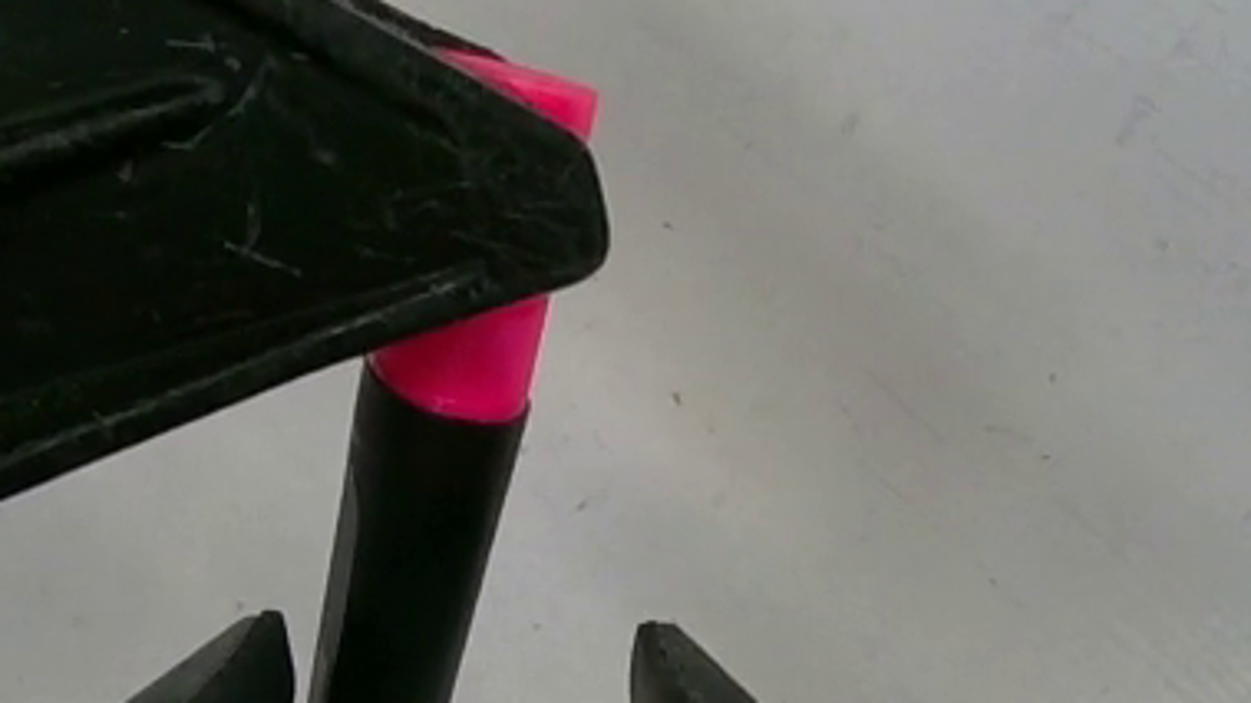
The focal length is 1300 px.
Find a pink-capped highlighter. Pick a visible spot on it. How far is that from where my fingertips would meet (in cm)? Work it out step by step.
Where the fingertips would meet: pixel (457, 655), depth ≈ 14.9 cm
Pink-capped highlighter: pixel (440, 394), depth ≈ 12.0 cm
Ahead = object depth - fingertip depth = 12.0 - 14.9 = -2.9 cm
Right of the fingertips ≈ 0.0 cm
Down from the fingertips ≈ -2.7 cm
Straight-line distance = sqrt(ahead^2 + right^2 + down^2) = sqrt((-2.9)^2 + 0.0^2 + (-2.7)^2) = 4.0 cm
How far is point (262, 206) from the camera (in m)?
0.11
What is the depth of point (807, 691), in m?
0.30
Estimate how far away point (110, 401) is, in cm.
10.7
